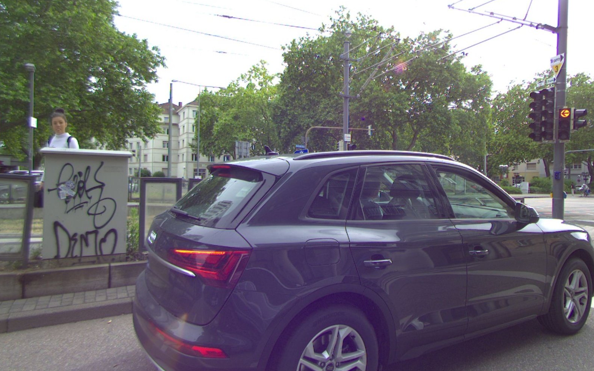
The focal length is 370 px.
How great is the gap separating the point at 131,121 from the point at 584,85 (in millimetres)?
66153

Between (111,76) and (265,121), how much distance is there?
26960 mm

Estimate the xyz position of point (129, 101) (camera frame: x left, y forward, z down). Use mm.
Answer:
(13875, 31064, -6701)

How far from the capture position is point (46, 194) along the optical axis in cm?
406

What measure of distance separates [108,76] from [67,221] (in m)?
30.9

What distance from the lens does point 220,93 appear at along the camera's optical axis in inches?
2538

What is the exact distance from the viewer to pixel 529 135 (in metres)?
9.96

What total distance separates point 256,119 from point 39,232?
181 ft

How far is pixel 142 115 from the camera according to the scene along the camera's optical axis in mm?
33472

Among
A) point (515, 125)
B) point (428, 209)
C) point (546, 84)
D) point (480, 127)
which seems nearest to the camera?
point (428, 209)

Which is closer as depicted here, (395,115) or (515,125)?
(395,115)

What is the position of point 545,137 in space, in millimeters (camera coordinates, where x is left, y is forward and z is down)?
(-6584, 9489, -1217)

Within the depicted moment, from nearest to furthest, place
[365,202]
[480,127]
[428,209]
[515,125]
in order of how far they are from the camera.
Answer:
1. [428,209]
2. [365,202]
3. [480,127]
4. [515,125]

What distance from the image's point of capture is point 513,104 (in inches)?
2749

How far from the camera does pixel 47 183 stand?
406 centimetres

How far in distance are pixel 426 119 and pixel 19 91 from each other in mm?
34753

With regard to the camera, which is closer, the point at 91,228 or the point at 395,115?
the point at 91,228

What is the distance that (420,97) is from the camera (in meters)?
37.4

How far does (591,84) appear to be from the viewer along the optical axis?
180 ft

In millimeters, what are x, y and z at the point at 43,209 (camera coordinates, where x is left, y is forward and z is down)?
(2672, 4041, 242)

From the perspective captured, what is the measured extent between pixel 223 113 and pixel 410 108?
33891 mm

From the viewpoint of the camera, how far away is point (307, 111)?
45.2 metres
